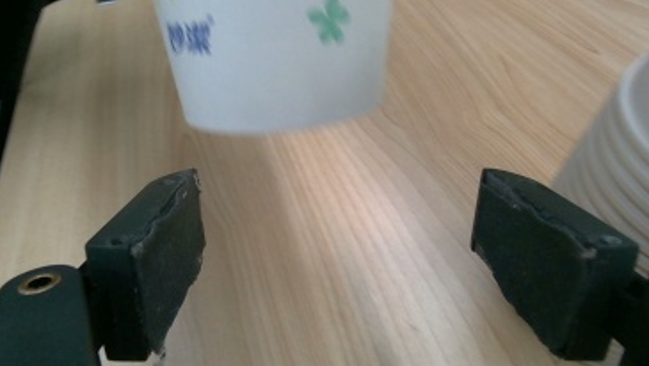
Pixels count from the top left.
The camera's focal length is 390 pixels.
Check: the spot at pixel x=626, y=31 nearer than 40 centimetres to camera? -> Yes.
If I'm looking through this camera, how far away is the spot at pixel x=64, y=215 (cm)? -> The spot at pixel x=64, y=215 sits about 22.1 centimetres away.
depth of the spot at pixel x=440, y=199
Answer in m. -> Its depth is about 0.209 metres.
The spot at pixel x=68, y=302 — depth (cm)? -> About 5.7 centimetres from the camera.
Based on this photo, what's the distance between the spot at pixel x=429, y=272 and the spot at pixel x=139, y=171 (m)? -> The distance is about 0.180 metres.
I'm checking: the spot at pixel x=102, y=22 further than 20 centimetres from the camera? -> Yes.
